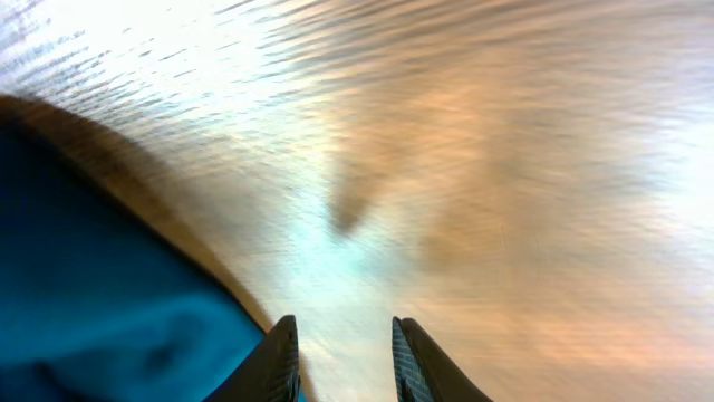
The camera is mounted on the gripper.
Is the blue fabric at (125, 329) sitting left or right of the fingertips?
Left.
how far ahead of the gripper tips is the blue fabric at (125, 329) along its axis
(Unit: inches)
0.8 in.
